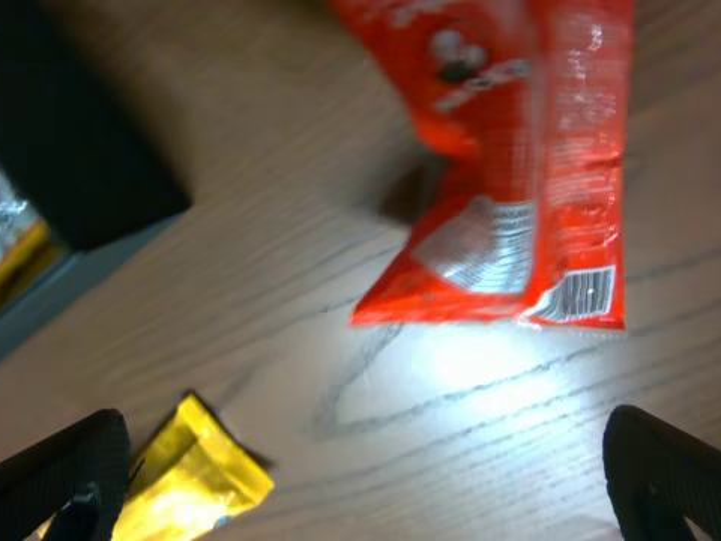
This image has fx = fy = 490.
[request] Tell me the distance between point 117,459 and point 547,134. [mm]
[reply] 138 mm.
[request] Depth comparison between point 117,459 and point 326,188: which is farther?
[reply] Point 326,188.
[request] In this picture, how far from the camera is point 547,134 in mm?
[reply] 144 mm.
